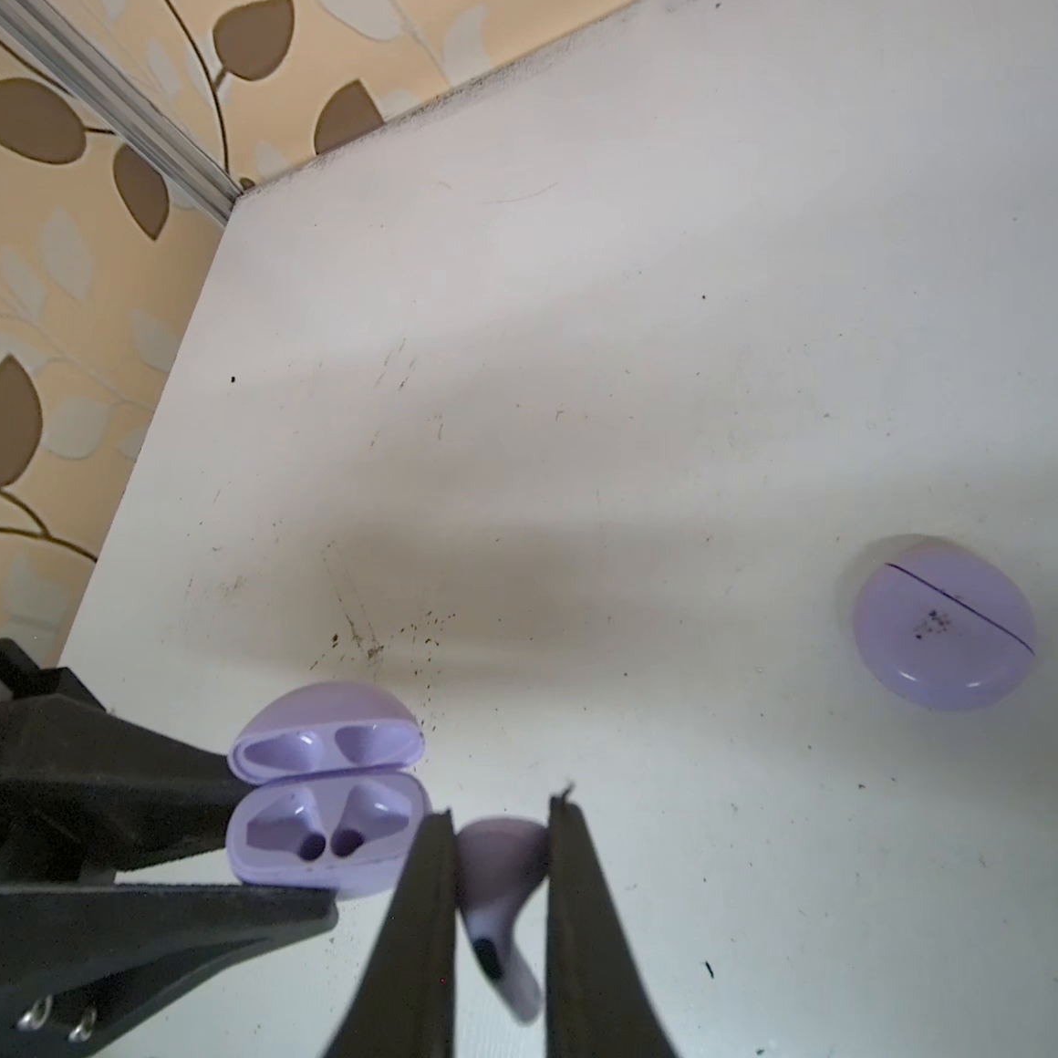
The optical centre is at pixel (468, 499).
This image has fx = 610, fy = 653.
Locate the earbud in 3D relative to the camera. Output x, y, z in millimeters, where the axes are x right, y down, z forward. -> (1, 49, 91)
